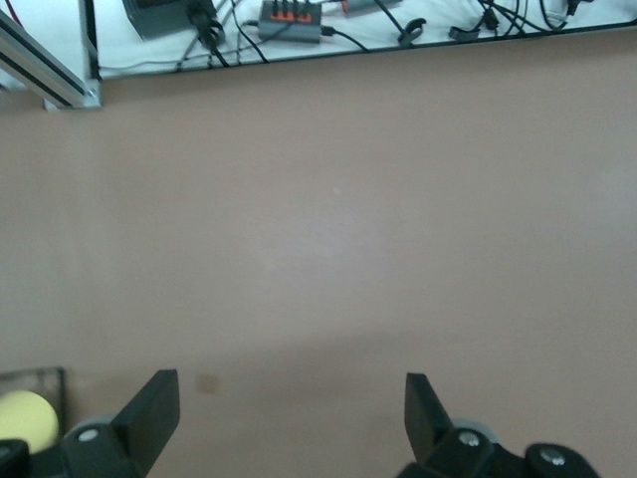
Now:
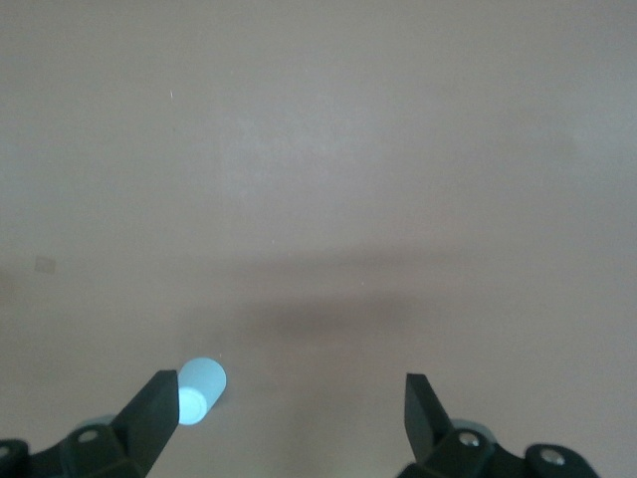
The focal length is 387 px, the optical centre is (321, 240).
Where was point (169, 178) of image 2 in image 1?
[340, 274]
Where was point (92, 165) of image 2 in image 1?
[258, 267]
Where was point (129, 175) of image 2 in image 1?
[298, 274]
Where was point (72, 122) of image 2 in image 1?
[237, 226]
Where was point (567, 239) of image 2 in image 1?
out of view
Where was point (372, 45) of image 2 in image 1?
[525, 128]
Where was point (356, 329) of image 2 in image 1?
[559, 423]
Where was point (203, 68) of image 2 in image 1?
[367, 162]
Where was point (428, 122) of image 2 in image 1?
[592, 194]
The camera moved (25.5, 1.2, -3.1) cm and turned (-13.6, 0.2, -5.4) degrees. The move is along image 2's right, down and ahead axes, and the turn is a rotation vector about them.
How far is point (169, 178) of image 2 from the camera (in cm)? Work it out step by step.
Same point in image 1: (340, 274)
Lens distortion: small
With the camera's turn undone = (340, 274) rotated by (13.6, -0.2, 5.4) degrees = (340, 183)
Parallax in x = 340 − 169 = 171 px
Pixels from centre = 340 − 321 = 19 px
Depth = (focal length × move right − pixels from centre × move ahead) / parallax = (387 × 25.5 − 19 × (-3.1)) / 171 = (9868.5 − (-58.9)) / 171 = 9927.4 / 171 = 58.1 cm
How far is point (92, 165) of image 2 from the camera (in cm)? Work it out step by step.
Same point in image 1: (258, 267)
Lens distortion: small
With the camera's turn undone = (258, 267) rotated by (13.6, -0.2, 5.4) degrees = (258, 168)
Parallax in x = 258 − 92 = 166 px
Pixels from centre = 258 − 321 = -63 px
Depth = (focal length × move right − pixels from centre × move ahead) / parallax = (387 × 25.5 − (-63) × (-3.1)) / 166 = (9868.5 − 195.3) / 166 = 9673.2 / 166 = 58.3 cm
